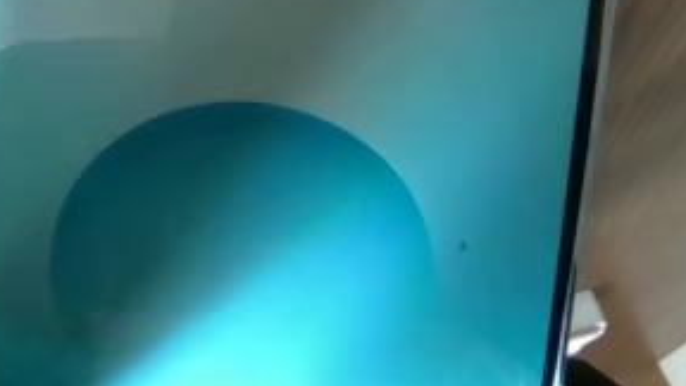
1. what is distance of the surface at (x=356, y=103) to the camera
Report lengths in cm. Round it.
8
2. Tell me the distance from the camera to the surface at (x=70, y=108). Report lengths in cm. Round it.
7
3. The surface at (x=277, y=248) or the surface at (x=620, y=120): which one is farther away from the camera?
surface at (x=620, y=120)
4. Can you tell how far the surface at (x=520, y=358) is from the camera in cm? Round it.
9
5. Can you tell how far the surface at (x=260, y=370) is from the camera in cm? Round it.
9
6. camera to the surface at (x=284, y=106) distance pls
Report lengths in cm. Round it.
8
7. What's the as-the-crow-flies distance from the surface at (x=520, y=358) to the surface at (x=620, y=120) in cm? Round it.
25
